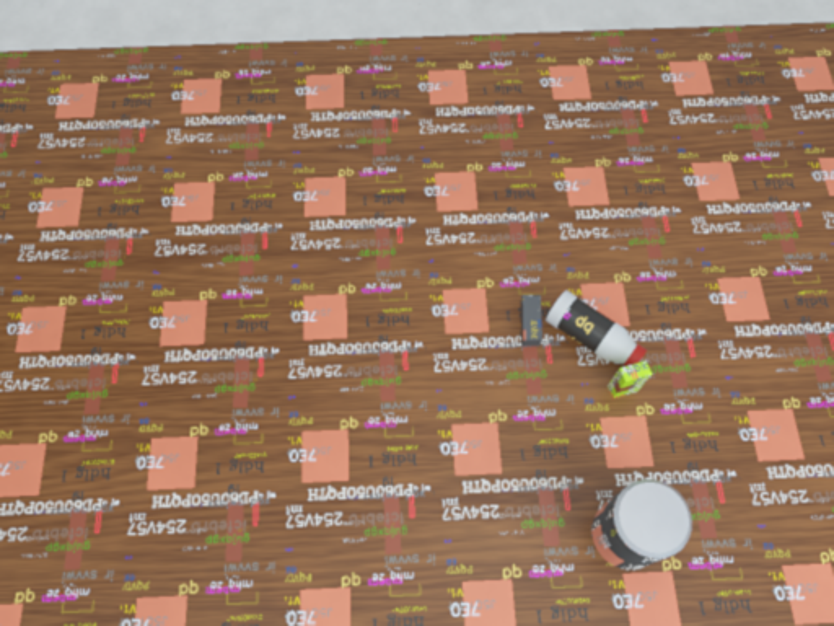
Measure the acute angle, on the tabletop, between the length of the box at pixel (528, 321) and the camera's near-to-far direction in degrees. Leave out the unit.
1
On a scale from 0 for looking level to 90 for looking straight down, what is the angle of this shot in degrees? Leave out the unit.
66
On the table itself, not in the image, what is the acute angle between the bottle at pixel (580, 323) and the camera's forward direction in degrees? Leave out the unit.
53
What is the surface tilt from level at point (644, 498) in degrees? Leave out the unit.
0
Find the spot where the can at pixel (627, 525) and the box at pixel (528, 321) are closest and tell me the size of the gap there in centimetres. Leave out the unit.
19.4
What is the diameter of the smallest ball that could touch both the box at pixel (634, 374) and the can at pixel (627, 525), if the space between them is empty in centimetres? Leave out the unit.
11.5
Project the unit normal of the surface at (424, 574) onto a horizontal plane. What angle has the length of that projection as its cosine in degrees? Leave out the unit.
90
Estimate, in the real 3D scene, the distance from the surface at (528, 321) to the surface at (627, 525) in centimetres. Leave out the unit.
27.2
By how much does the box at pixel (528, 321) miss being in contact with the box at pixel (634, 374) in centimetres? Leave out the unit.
9.0
